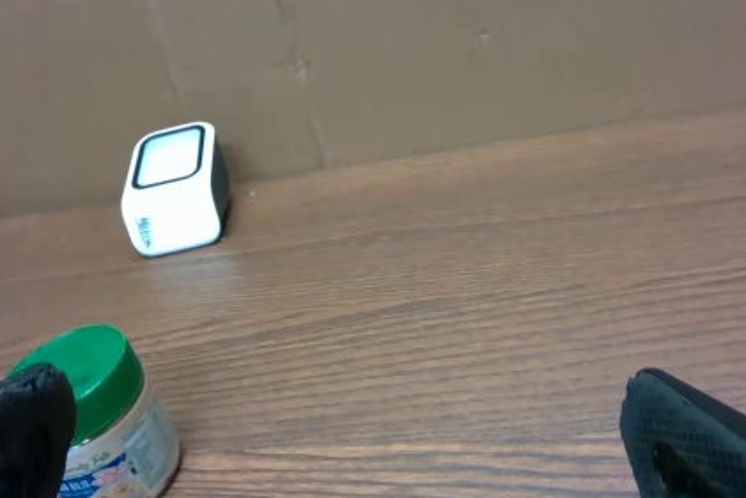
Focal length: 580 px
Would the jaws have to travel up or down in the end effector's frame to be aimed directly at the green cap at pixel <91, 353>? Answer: down
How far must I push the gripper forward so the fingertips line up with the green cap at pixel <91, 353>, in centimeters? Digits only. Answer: 15.8
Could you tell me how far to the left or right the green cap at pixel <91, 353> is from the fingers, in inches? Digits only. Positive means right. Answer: -5.3
